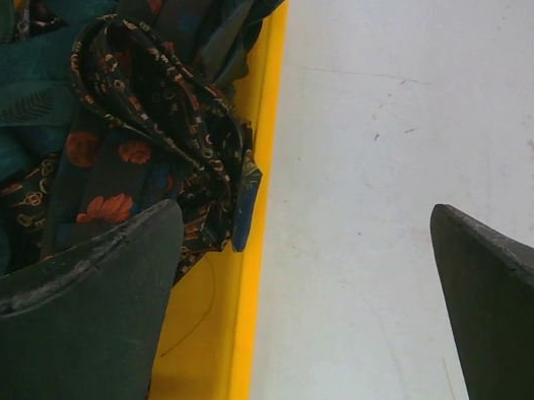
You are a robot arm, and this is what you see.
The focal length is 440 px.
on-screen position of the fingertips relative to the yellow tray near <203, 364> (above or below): above
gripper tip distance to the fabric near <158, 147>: 16 cm
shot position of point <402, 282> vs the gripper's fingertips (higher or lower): lower
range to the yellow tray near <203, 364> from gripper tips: 21 cm
